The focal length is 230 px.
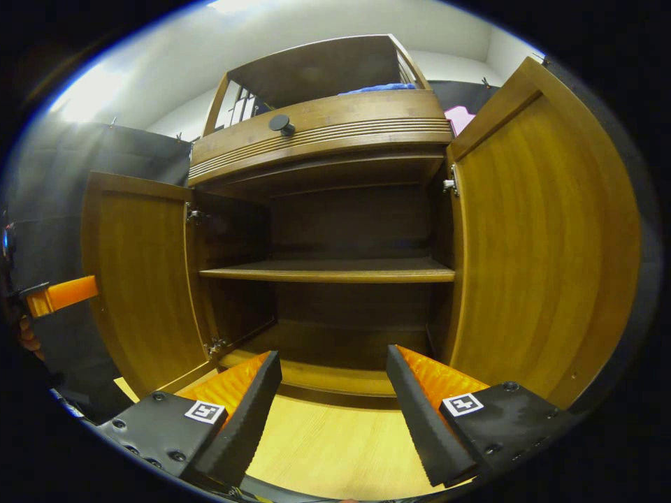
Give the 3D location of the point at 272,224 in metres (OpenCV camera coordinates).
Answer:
(-0.226, -0.112, 0.783)

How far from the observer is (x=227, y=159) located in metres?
0.39

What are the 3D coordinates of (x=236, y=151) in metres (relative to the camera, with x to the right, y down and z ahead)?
(-0.199, -0.234, 0.382)

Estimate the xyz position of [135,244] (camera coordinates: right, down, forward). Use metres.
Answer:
(-0.379, -0.020, 0.299)

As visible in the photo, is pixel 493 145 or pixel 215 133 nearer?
pixel 493 145

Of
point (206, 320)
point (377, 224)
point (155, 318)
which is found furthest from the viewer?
point (377, 224)

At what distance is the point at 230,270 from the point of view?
0.48 meters

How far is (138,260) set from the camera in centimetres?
30.5

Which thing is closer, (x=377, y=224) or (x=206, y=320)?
(x=206, y=320)

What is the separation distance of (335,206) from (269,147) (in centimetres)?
38.7

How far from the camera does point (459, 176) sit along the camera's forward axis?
10.69 inches

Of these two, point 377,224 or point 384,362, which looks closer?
point 384,362

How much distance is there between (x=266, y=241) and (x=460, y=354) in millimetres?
684

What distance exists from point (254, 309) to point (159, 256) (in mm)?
387

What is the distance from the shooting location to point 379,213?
70.1cm

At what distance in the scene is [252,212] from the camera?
671mm

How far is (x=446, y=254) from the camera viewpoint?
39.4 cm

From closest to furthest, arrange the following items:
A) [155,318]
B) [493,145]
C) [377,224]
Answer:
[493,145]
[155,318]
[377,224]

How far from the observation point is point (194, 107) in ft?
3.56

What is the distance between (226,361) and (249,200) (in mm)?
546

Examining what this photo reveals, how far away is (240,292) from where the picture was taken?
1.999 feet

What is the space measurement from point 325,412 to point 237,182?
2.135 feet

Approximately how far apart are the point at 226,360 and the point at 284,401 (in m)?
0.20
